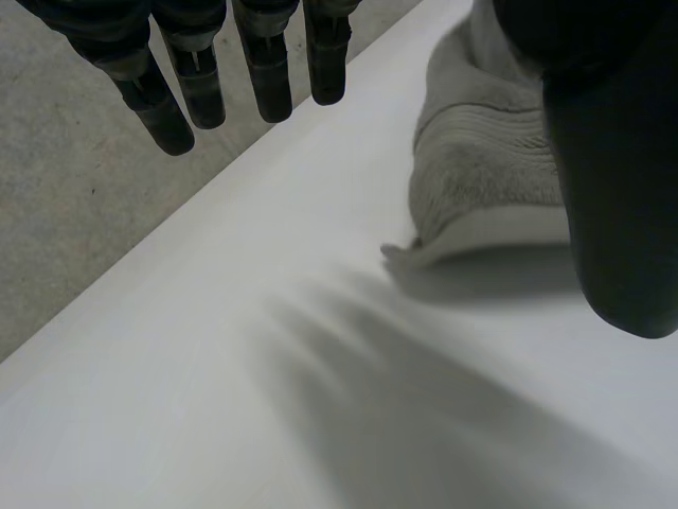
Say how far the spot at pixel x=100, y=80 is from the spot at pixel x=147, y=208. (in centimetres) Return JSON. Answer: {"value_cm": 19.2}
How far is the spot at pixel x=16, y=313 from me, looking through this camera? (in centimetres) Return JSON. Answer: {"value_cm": 59.6}
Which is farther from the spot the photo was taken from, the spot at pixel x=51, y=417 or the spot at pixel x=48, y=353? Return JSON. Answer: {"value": "spot at pixel x=48, y=353"}
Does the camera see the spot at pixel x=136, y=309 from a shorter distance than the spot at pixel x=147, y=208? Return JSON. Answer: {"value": true}
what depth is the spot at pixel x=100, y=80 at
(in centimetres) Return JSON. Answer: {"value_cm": 58.4}
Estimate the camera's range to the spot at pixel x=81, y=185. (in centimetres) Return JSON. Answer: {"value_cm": 60.1}
